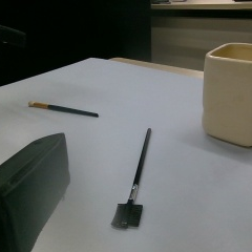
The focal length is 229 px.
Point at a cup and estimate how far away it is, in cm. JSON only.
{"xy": [244, 91], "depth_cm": 24.8}
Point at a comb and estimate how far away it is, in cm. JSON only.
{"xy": [138, 174], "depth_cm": 25.4}
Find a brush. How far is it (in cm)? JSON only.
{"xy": [61, 110], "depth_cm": 40.9}
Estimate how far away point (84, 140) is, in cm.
32.7
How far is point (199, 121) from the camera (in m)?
0.351
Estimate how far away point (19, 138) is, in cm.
34.0
